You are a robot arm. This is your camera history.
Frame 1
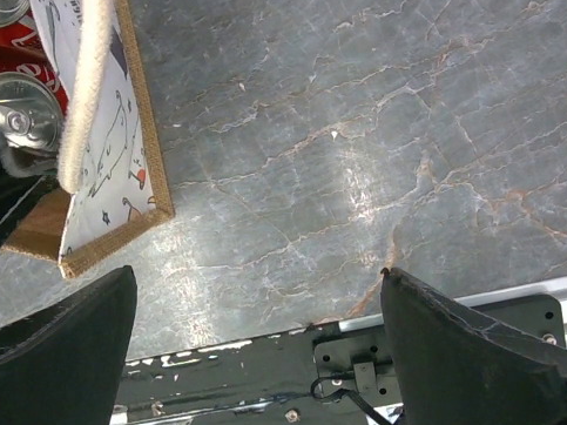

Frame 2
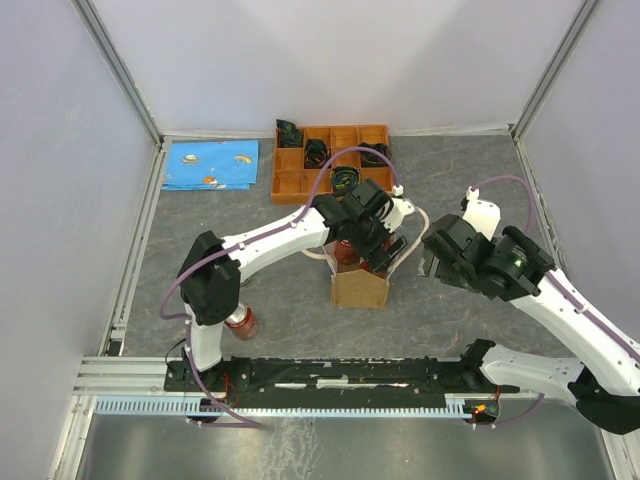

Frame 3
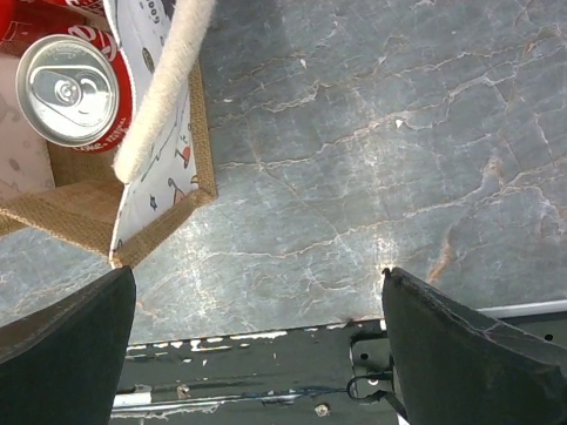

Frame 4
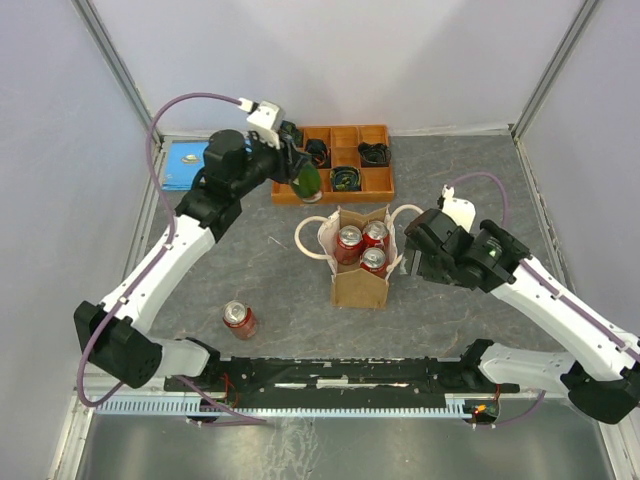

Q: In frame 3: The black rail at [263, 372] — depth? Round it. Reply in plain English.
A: The camera sees the black rail at [263, 372] at a depth of 39 centimeters.
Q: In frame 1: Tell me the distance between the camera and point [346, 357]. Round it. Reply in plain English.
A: The image puts point [346, 357] at a depth of 38 centimeters.
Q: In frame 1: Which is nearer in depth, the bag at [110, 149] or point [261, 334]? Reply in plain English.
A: The nearer to the camera, of the bag at [110, 149] and point [261, 334], is the bag at [110, 149].
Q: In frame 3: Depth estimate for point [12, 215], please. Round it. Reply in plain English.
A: Point [12, 215] has a depth from the camera of 21 centimeters.
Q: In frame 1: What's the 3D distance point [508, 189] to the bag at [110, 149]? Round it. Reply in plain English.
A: The segment joining point [508, 189] and the bag at [110, 149] has a length of 29 centimeters.
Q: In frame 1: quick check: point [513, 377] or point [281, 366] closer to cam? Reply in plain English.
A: Comparing point [513, 377] with point [281, 366], the nearer to the camera is point [513, 377].
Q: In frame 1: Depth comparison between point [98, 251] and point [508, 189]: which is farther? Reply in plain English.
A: Between point [98, 251] and point [508, 189], the greater distance from the camera belongs to point [508, 189].
